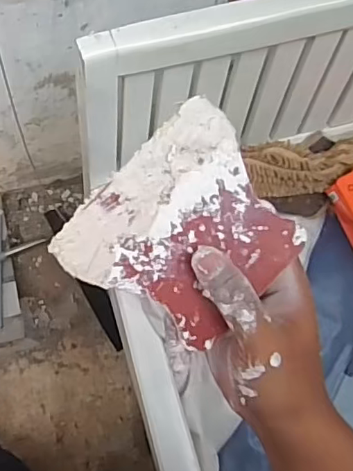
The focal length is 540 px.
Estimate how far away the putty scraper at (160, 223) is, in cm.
30.2
